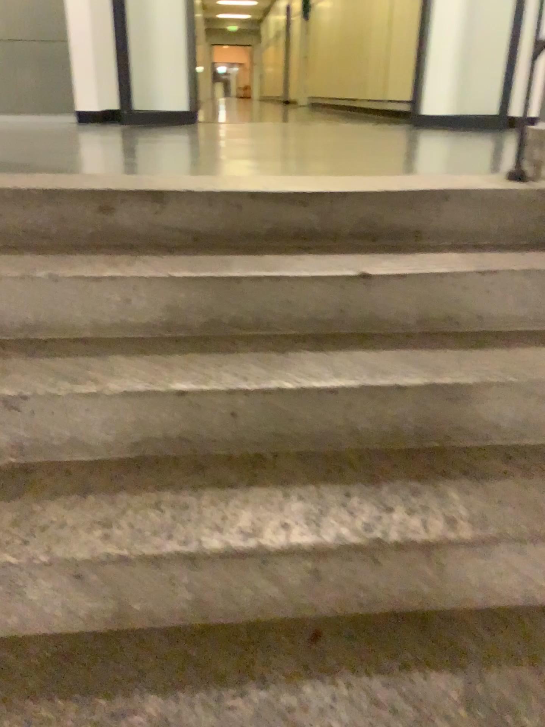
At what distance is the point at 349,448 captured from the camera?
129cm

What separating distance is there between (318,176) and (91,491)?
1255 millimetres

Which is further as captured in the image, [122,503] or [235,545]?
[122,503]

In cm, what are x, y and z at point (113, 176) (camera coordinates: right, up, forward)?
(-48, 55, 182)

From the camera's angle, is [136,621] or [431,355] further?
[431,355]

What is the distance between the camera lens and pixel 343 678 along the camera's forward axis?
3.20ft

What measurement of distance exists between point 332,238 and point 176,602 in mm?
1054

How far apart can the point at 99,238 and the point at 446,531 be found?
1.17 metres

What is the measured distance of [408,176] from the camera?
1.98 metres

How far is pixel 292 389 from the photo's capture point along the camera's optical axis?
1.26 metres

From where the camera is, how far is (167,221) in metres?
1.66

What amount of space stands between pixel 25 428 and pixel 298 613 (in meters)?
0.66

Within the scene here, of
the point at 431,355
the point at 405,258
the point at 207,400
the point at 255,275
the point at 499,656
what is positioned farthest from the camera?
the point at 405,258

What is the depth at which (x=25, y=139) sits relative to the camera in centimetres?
269

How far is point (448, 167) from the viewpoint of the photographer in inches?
95.2

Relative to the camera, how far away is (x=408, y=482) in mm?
1211

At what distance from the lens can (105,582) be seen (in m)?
1.03

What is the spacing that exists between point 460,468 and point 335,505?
0.30 m

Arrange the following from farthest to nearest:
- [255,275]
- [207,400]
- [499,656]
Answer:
[255,275] > [207,400] > [499,656]

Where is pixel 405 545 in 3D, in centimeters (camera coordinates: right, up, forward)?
(24, -34, 105)

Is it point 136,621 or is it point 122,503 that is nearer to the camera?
point 136,621

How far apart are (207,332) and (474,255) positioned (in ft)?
2.42

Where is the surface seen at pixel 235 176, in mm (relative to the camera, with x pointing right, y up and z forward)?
(-113, 570, 1893)
